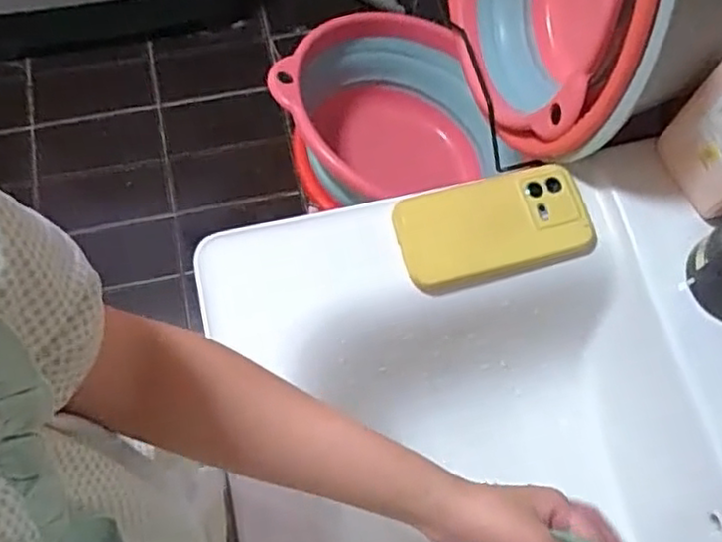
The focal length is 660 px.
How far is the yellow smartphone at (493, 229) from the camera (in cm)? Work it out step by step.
Opposite edges: (401, 255), (586, 206)
True span parallel to the image plane ≈ 17.0 cm
Span in pixels = sqrt((586 - 401)^2 + (255 - 206)^2) = 191 px
Depth = focal length * true span / span in pixels = 660 * 17.0 / 191 = 58.7 cm
